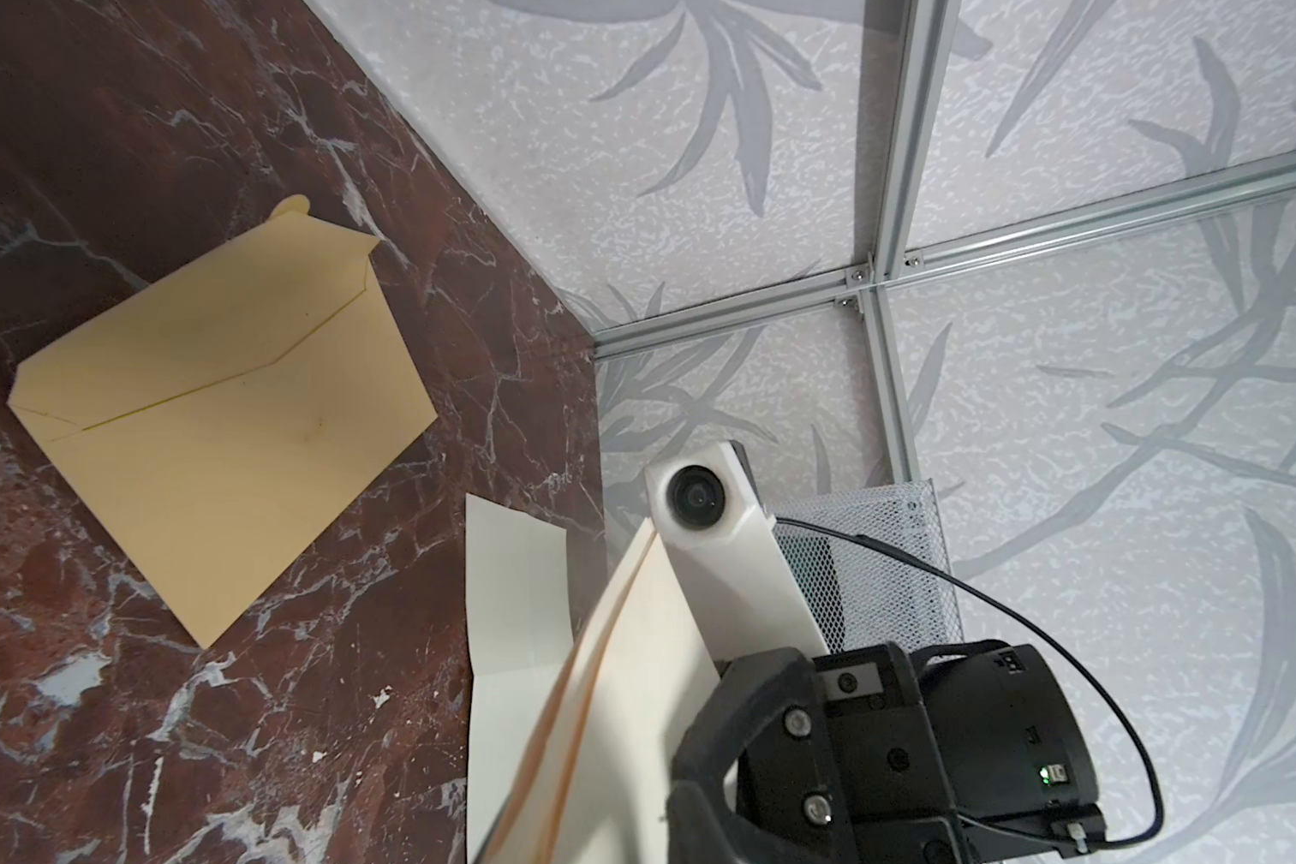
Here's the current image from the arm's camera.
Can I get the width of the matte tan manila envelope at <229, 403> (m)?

Roughly 0.138 metres.

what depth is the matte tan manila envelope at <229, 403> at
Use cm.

Roughly 27.5 centimetres.

